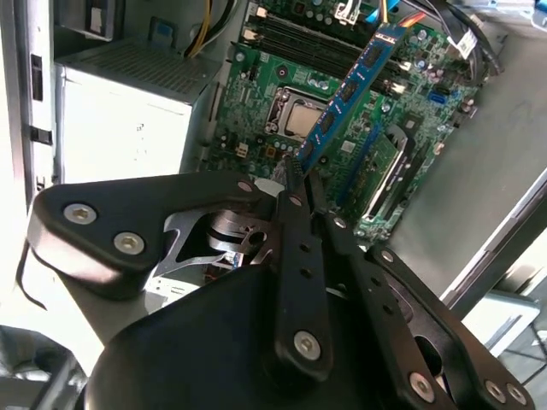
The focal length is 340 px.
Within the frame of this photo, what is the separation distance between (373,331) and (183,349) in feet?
0.142

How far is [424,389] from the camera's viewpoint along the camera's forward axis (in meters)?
0.067

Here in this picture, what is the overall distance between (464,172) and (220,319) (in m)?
0.333

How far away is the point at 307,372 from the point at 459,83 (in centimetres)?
35.5

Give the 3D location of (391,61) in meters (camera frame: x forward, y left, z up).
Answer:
(0.312, -0.111, 0.131)

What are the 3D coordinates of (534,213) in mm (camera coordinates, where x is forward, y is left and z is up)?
(234, -183, -8)

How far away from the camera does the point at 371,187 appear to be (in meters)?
0.328

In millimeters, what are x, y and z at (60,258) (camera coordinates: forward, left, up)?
(72, 46, -12)

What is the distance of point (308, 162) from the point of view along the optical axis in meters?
0.167

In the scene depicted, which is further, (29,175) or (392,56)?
(392,56)

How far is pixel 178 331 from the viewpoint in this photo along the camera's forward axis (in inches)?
2.58

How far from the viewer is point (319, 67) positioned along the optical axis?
0.327 m

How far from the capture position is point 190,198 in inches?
3.86

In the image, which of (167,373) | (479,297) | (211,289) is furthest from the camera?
(479,297)

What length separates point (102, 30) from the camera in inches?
7.48

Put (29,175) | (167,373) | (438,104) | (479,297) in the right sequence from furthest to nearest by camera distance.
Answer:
(438,104)
(479,297)
(29,175)
(167,373)

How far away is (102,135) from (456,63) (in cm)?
31.9

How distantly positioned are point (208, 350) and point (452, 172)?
0.354 m

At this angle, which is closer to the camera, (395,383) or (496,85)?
(395,383)

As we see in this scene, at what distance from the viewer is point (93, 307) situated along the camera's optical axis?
0.233ft

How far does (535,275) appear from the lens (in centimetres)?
48.5

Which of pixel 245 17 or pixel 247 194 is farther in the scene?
pixel 245 17

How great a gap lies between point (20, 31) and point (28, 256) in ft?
0.532
